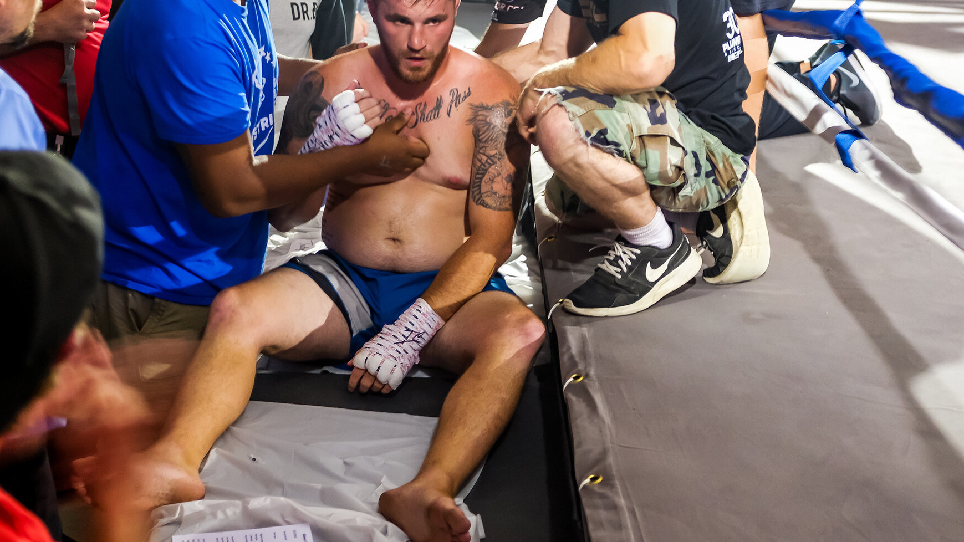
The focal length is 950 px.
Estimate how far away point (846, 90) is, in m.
2.78
